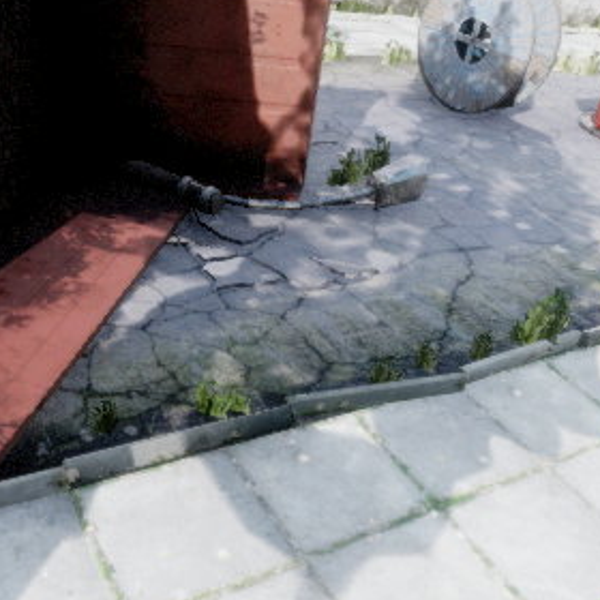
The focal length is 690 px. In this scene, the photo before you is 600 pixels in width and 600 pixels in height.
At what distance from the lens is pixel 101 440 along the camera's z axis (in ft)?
14.0

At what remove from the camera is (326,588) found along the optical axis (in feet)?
11.5

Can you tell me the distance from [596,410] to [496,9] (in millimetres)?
7862

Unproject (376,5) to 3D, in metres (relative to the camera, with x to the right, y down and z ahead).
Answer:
(1.89, -6.92, 18.38)

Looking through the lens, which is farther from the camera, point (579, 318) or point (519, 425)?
point (579, 318)

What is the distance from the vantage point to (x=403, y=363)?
551 cm

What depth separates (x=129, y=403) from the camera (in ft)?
15.1

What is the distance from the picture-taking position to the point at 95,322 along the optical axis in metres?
5.15

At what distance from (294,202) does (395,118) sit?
451cm

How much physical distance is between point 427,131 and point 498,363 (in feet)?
20.4

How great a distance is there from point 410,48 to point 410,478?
13.1m

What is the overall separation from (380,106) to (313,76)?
14.6ft

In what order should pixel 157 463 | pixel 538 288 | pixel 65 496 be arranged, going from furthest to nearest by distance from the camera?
pixel 538 288 → pixel 157 463 → pixel 65 496

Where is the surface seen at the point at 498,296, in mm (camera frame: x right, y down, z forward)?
(1930, 12, 6737)

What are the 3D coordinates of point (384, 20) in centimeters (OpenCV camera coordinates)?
(204, -640, 1785)

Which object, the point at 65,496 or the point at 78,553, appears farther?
the point at 65,496

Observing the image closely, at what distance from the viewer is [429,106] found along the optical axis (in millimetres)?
12209

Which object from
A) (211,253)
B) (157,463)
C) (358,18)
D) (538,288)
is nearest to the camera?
(157,463)

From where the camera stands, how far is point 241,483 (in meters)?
4.11

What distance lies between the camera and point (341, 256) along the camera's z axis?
6.98m

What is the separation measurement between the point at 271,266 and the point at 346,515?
3.00 meters

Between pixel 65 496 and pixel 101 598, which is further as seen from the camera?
pixel 65 496

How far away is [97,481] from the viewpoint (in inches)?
156
